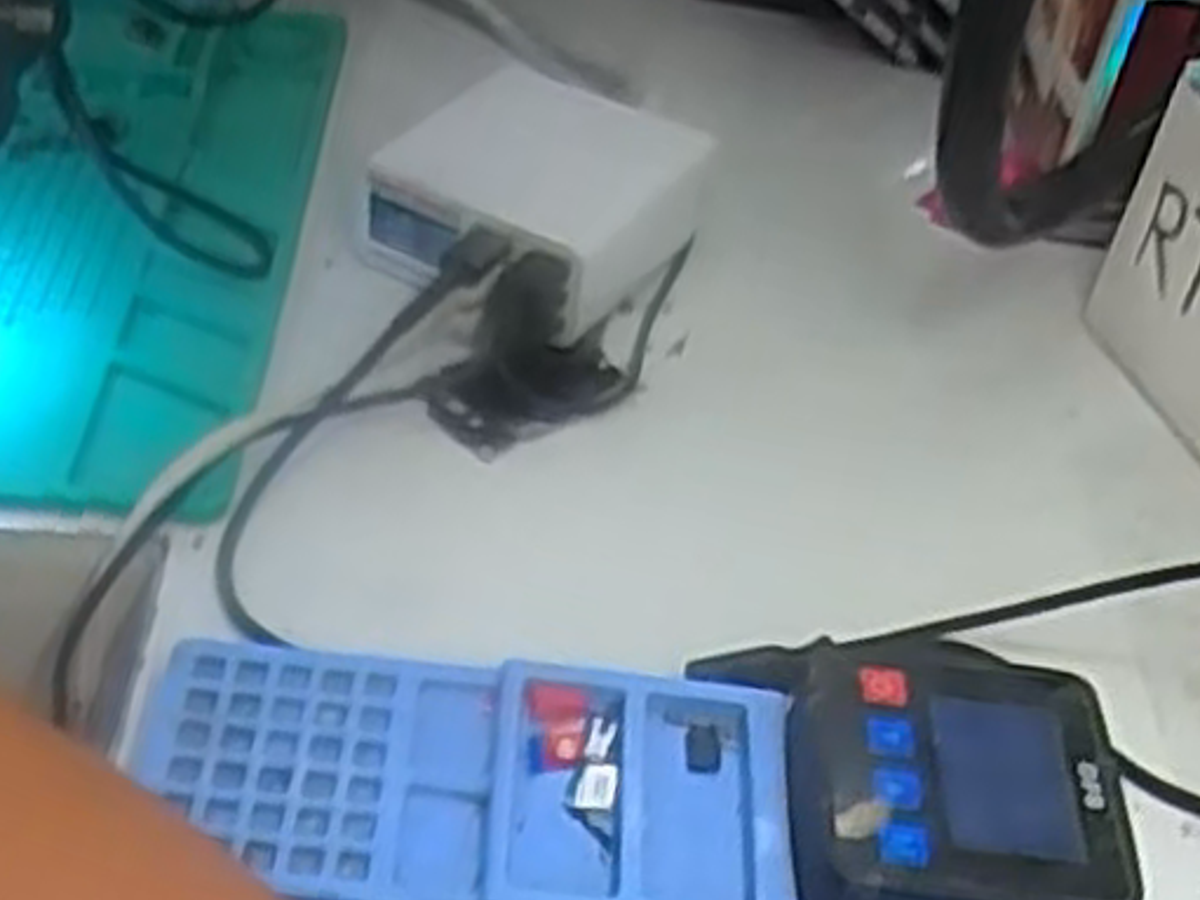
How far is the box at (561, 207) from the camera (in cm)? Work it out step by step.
Opposite edges: (389, 140), (678, 256)
Real span ≈ 10.6 cm
Span in pixels = √((678 - 389)² + (256 - 140)²) = 311 px
Focal length ≈ 1620 px
Distance from the camera = focal length · real span / span in pixels = 1620 · 10.6 / 311 = 55.2 cm
